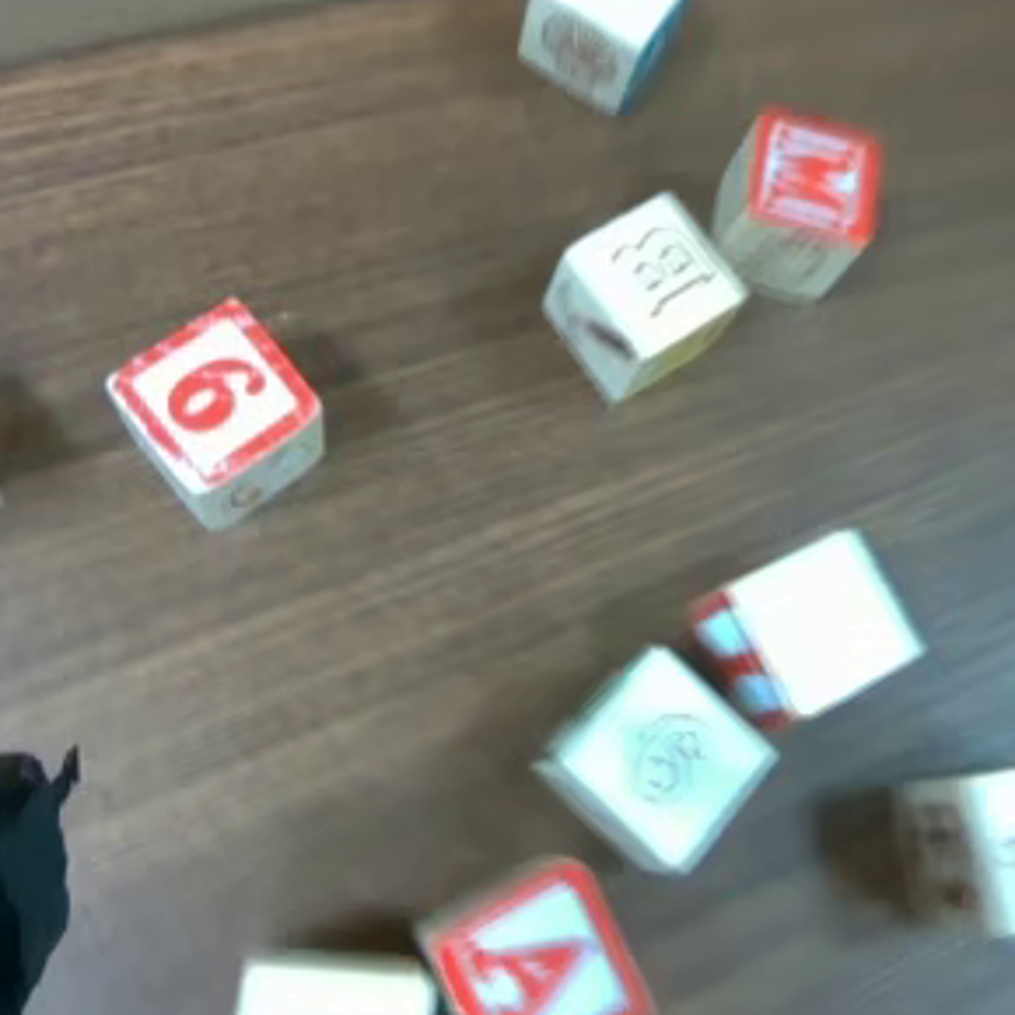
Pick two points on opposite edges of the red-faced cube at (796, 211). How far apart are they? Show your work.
Physical size: about 4.4 cm
Edges: (774, 297), (820, 121)
Size in pixels = sqrt((820 - 774)^2 + (297 - 121)^2) = 182 px
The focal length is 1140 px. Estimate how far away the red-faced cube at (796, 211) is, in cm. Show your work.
Distance = focal length * physical size / size in pixels = 1140 * 4.4 / 182 = 27.6 cm
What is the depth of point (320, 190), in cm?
27.1
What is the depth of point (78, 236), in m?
0.254
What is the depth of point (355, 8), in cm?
29.1
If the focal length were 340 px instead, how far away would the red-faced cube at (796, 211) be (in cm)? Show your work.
Distance = focal length * physical size / size in pixels = 340 * 4.4 / 182 = 8.2 cm
